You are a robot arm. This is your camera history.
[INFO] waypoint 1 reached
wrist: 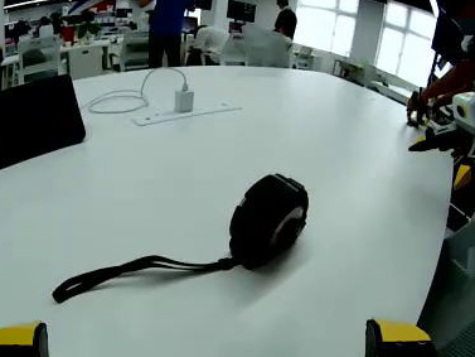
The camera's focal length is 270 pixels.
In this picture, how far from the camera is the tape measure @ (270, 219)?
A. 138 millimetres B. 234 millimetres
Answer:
B.
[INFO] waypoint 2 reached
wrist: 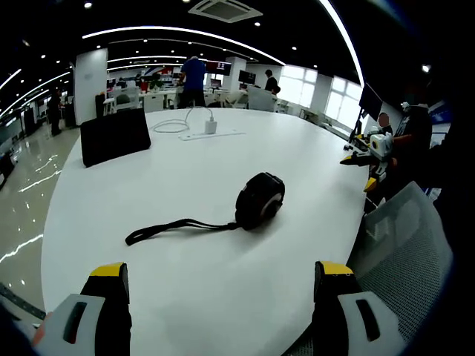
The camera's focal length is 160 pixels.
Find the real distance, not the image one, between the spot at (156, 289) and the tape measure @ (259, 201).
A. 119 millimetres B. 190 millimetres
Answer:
B.
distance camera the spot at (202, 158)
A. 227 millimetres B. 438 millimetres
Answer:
B.
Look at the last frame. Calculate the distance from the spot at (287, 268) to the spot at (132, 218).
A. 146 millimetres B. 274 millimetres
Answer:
B.
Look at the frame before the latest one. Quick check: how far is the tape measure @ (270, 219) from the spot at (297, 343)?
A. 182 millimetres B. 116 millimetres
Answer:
B.
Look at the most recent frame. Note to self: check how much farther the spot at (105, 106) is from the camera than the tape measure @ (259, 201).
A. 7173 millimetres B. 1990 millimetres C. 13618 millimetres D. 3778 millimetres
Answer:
B.
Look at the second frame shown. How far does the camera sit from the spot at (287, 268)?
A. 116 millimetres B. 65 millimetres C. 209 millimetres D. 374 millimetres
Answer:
C.
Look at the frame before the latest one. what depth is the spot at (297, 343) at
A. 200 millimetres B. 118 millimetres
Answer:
A.
